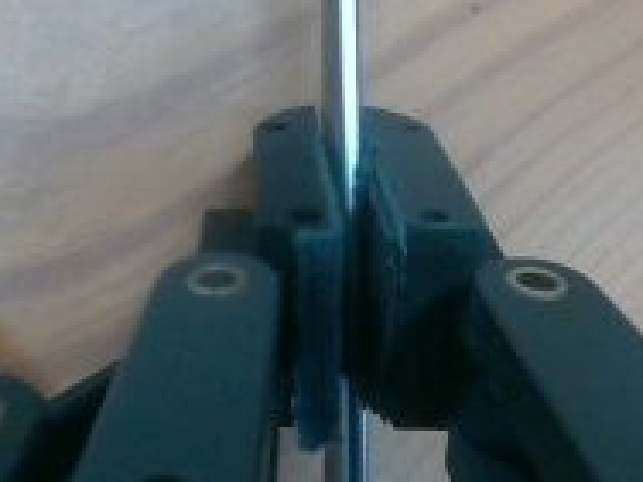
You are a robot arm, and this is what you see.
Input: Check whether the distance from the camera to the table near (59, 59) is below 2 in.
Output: No
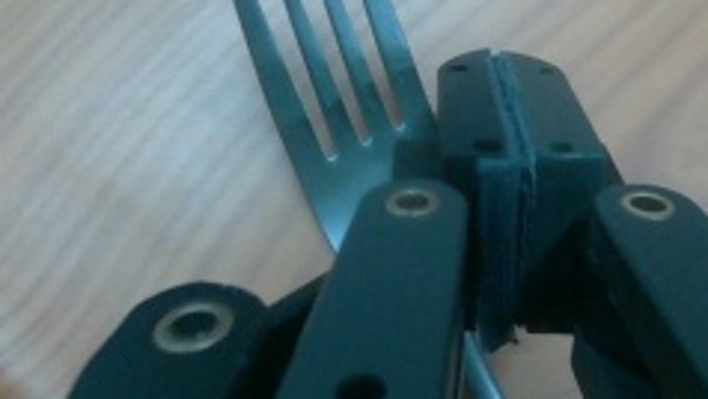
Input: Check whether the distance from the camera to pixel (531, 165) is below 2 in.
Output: No
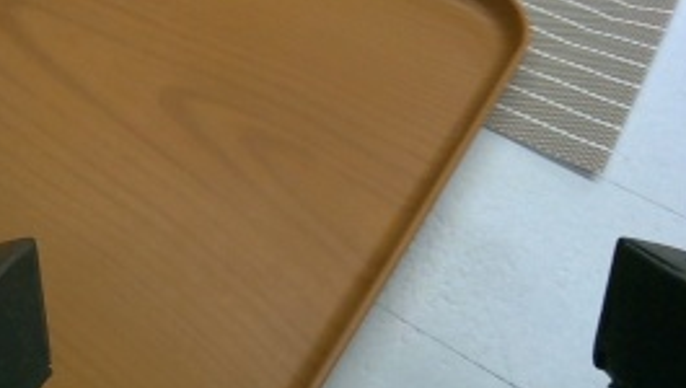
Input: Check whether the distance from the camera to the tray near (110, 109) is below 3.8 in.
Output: No
